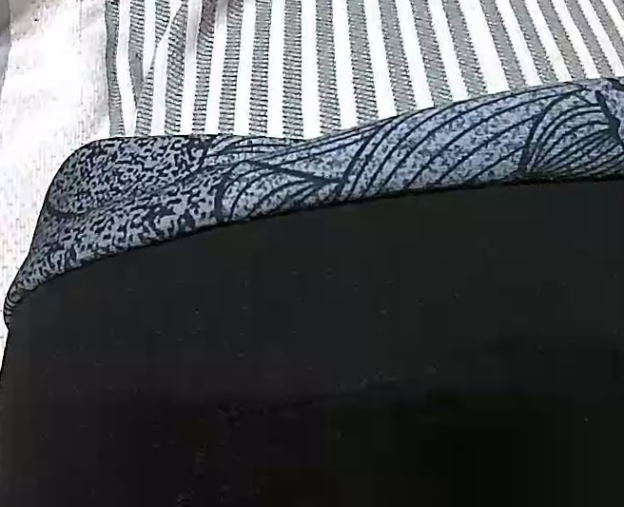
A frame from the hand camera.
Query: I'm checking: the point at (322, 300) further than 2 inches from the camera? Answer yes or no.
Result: Yes.
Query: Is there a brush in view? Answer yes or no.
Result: No.
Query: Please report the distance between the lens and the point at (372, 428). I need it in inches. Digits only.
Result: 3.5
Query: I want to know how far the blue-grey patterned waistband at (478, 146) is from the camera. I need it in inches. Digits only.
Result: 3.9
